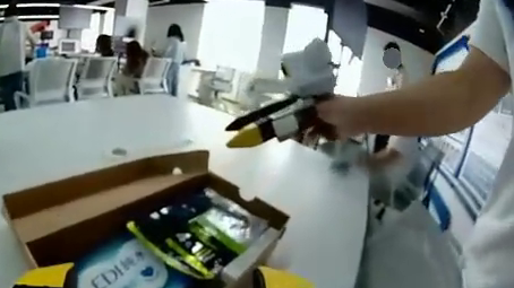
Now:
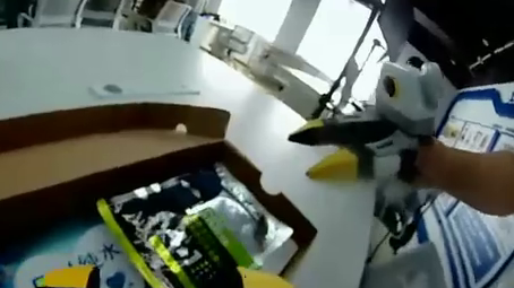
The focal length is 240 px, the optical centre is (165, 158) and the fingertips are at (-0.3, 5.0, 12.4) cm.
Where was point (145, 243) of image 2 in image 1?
[162, 244]
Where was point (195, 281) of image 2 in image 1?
[200, 261]
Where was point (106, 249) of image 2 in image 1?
[138, 253]
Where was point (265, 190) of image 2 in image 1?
[244, 198]
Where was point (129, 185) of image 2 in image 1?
[146, 212]
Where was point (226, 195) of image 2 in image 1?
[215, 208]
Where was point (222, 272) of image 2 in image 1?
[219, 253]
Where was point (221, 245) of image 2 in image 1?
[215, 238]
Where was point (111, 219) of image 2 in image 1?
[138, 233]
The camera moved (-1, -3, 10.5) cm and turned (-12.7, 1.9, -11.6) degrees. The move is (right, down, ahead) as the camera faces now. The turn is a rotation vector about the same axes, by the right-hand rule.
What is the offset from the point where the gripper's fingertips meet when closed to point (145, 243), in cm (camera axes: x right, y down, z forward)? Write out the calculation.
Match in image 1: (162, 244)
Lens distortion: small
With the camera's turn undone = (162, 244) rotated by (12.7, -1.9, 11.6) degrees = (143, 185)
Shift in y = 185 − 243 = -58 px
Pixels from centre = 185 − 158 = 27 px
Depth = (focal length × move down − pixels from centre × move ahead) ÷ shift = (240 × (-3) − 27 × 10.5) ÷ (-58) = (-720 − 283.5) ÷ (-58) = -1003.5 ÷ (-58) = 17.3 cm
Right of the camera ≈ -1.5 cm
Down from the camera ≈ 6.4 cm
Offset = (right, down, depth) − fingertips = (-1.5, 6.4, 17.3) − (-0.3, 5.0, 12.4) = (-1.2, 1.4, 4.9) cm
Between the fingers? no
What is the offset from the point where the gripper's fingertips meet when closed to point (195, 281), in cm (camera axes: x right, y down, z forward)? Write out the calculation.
Match in image 1: (200, 261)
Lens distortion: large, but it mostly cancels out here
With the camera's turn undone = (200, 261) rotated by (12.7, -1.9, 11.6) degrees = (175, 206)
Shift in y = 206 − 281 = -75 px
Pixels from centre = 206 − 158 = 48 px
Depth = (focal length × move down − pixels from centre × move ahead) ÷ shift = (240 × (-3) − 48 × 10.5) ÷ (-75) = (-720 − 504) ÷ (-75) = -1224 ÷ (-75) = 16.3 cm
Right of the camera ≈ 2.2 cm
Down from the camera ≈ 9.3 cm
Offset = (right, down, depth) − fingertips = (2.2, 9.3, 16.3) − (-0.3, 5.0, 12.4) = (2.5, 4.3, 3.9) cm
Between the fingers? no
